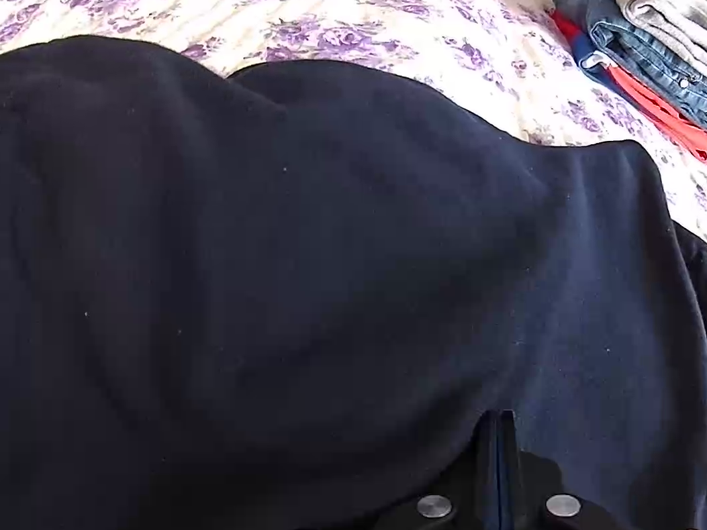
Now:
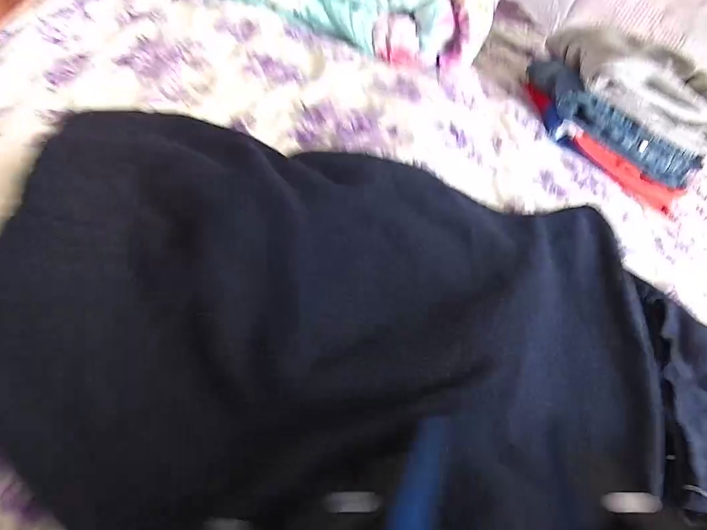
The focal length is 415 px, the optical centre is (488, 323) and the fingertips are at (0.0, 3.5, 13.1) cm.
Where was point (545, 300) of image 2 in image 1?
[579, 253]
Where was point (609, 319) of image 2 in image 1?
[653, 279]
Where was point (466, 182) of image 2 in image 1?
[482, 105]
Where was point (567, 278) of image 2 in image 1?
[605, 226]
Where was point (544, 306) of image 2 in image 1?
[578, 261]
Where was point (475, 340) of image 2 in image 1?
[489, 312]
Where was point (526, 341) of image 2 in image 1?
[555, 306]
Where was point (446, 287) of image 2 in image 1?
[447, 245]
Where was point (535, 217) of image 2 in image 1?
[568, 149]
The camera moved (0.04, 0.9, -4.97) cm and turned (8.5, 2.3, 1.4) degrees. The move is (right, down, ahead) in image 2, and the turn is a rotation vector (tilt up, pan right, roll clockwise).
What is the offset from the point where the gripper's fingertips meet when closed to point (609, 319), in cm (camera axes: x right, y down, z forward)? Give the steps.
Match in image 1: (653, 279)
Lens distortion: too large to triangulate
Estimated depth ≈ 24.7 cm
Right of the camera ≈ 7.4 cm
Down from the camera ≈ -0.2 cm
From the fingertips = (right, down, depth) − fingertips = (7.4, -0.2, 24.7) − (0.0, 3.5, 13.1) = (7.4, -3.7, 11.6) cm
Between the fingers? no
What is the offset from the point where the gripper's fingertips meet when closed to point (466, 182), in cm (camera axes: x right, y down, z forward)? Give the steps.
Match in image 1: (482, 105)
Lens distortion: too large to triangulate
Estimated depth ≈ 25.6 cm
Right of the camera ≈ -1.4 cm
Down from the camera ≈ -9.1 cm
From the fingertips = (right, down, depth) − fingertips = (-1.4, -9.1, 25.6) − (0.0, 3.5, 13.1) = (-1.4, -12.6, 12.5) cm
Between the fingers? no
